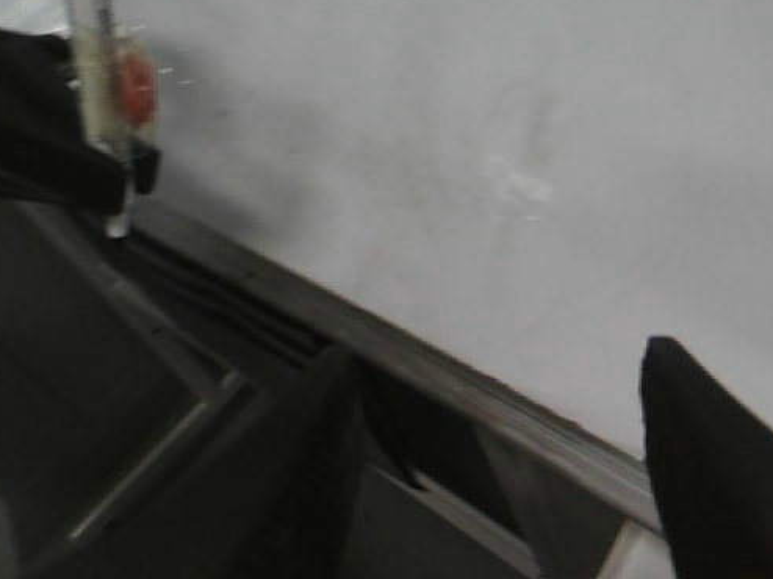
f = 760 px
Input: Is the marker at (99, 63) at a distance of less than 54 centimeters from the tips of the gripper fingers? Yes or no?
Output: yes
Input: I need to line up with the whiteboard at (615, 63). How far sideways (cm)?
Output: 4.6 centimeters to the right
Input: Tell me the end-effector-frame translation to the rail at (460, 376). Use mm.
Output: 13 millimeters to the left, 116 millimeters down, 174 millimeters forward
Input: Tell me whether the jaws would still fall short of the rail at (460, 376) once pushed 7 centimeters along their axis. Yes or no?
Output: yes
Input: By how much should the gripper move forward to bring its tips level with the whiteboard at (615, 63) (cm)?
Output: about 18.2 centimeters
